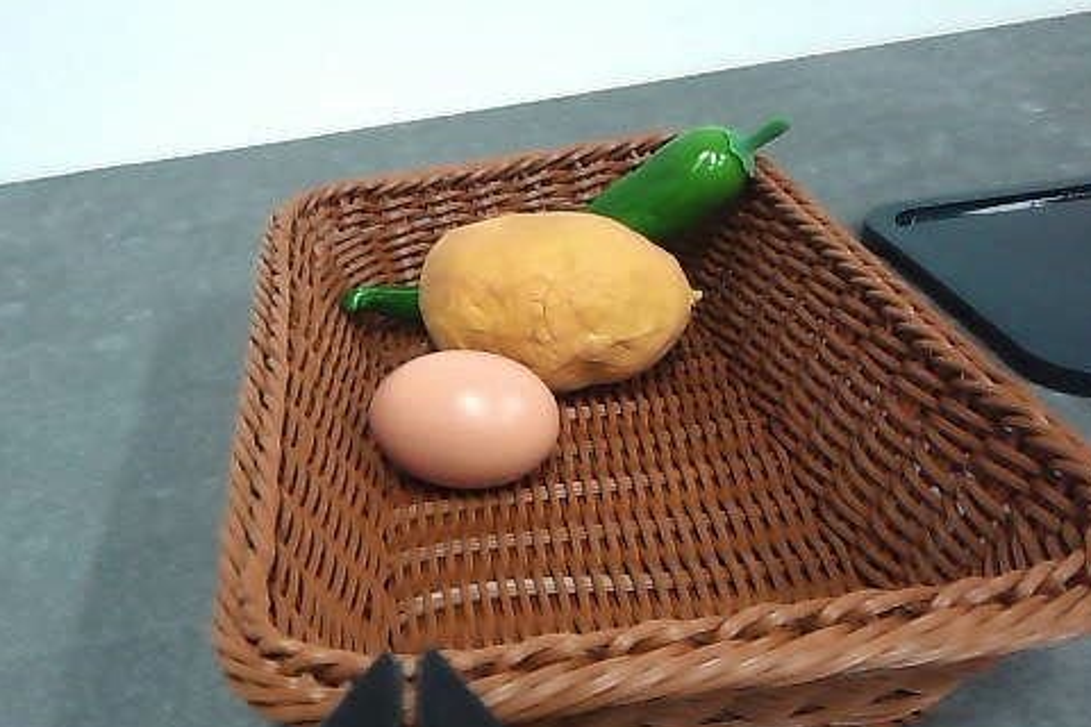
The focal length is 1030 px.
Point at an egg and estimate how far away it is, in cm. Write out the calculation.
Pixel: (462, 419)
Edges: (369, 420), (558, 420)
Size in pixels = 558 − 369 = 189 px
True size ≈ 5.8 cm
Depth = focal length × true size / size in pixels = 1030 × 5.8 / 189 = 31.6 cm
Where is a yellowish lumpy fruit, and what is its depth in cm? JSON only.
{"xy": [553, 296], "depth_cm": 33.4}
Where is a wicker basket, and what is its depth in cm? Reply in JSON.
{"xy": [644, 673], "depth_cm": 19.4}
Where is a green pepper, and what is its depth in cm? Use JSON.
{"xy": [667, 182], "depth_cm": 38.3}
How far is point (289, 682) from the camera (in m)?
0.20
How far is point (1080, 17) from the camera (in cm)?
72.8
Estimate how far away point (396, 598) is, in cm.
29.2
